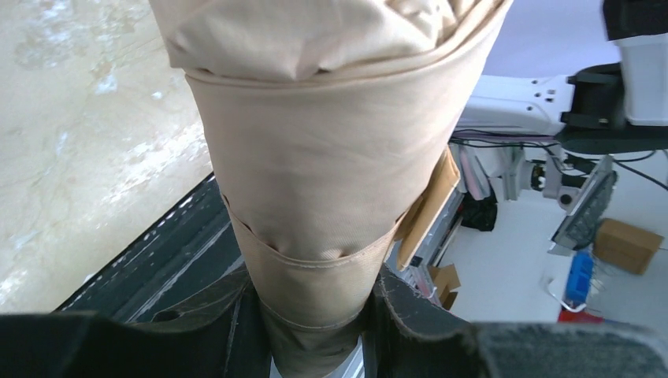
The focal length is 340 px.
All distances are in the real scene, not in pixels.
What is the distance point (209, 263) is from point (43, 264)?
0.540ft

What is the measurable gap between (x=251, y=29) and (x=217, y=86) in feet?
0.04

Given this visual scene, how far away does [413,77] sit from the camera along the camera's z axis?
62mm

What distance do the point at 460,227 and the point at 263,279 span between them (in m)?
3.14

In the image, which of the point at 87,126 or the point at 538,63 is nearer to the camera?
the point at 87,126

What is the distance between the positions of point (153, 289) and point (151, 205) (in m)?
0.10

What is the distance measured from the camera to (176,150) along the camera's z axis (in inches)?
15.40

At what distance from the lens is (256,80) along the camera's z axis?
6.1cm

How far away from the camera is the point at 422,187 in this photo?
83 millimetres

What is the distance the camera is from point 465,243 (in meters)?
2.87

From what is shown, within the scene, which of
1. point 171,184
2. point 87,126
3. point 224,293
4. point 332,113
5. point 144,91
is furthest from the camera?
point 171,184

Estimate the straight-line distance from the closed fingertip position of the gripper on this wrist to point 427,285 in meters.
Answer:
0.81

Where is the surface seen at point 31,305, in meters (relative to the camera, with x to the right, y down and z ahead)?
(-0.285, 0.105, 0.310)

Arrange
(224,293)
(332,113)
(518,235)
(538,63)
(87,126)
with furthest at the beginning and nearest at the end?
(518,235) → (538,63) → (87,126) → (224,293) → (332,113)

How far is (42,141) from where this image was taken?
30.1 centimetres

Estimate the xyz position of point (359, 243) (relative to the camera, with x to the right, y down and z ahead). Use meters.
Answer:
(0.005, 0.013, 0.085)

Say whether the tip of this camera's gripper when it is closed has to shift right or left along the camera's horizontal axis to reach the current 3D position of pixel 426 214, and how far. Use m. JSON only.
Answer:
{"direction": "right", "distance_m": 0.032}

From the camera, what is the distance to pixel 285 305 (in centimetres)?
7.9

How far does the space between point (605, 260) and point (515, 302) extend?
2.923ft

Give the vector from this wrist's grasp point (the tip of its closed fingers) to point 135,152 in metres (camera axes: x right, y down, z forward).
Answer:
(-0.210, -0.067, 0.212)

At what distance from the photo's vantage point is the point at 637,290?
237.5 centimetres

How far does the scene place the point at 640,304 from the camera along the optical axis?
2307mm

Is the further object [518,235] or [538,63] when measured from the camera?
[518,235]

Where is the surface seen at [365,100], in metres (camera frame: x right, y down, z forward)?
(0.005, -0.017, 0.063)

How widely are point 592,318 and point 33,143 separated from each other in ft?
9.49

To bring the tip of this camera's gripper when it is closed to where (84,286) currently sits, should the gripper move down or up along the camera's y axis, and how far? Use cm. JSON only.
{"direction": "down", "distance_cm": 7.2}

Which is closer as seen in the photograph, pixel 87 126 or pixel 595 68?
pixel 87 126
